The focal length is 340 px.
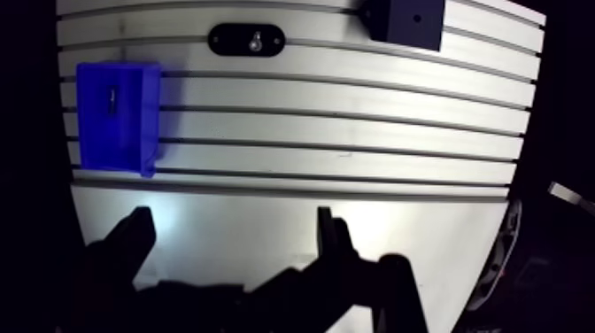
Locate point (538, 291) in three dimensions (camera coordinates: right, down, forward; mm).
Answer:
(2023, 960, 2146)

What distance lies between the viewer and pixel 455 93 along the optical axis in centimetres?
48.0

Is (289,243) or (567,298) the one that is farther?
(567,298)

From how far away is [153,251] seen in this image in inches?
21.99

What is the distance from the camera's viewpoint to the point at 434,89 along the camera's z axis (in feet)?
1.567

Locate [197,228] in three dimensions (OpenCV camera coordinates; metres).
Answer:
(-0.159, 0.088, 0.544)

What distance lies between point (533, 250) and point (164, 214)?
242.1 cm

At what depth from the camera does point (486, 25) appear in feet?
1.403

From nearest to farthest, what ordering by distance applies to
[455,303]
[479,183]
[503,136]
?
[503,136] → [479,183] → [455,303]

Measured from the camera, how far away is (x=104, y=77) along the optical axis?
1.383ft

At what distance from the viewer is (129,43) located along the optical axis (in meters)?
0.427

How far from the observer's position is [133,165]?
46.1 centimetres

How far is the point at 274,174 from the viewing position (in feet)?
1.714

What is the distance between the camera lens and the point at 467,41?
440 millimetres

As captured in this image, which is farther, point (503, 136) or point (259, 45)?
point (503, 136)

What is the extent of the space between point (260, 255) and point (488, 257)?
475 mm

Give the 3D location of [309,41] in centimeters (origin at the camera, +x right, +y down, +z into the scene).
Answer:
(2.1, -18.6, 44.4)

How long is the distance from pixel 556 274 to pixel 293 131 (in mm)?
2818

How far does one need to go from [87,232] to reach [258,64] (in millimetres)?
428

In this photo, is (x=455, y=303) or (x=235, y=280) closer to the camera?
(x=235, y=280)

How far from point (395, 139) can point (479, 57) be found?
195 millimetres

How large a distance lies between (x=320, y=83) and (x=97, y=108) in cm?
32.5

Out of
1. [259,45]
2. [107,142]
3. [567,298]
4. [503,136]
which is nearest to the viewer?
[259,45]
